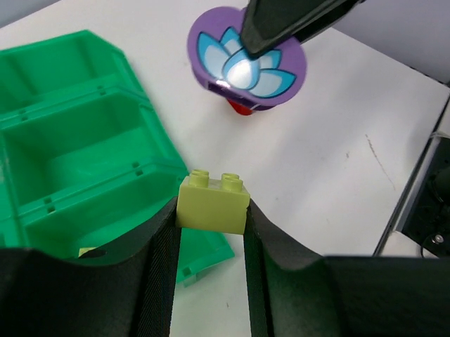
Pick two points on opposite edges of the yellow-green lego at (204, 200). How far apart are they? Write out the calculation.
Actual size ≈ 3.2 cm
Endpoints: (177, 197), (248, 205)
Size in pixels = √((248 - 177)² + (205 - 197)²) = 71 px
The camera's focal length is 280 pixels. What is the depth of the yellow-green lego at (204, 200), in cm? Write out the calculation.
Distance = focal length × actual size / size in pixels = 280 × 3.2 / 71 = 12.6 cm
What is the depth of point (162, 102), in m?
0.429
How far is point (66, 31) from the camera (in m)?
0.487
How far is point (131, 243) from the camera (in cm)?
8.6
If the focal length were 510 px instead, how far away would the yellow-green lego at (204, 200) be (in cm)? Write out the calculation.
Distance = focal length × actual size / size in pixels = 510 × 3.2 / 71 = 23.0 cm
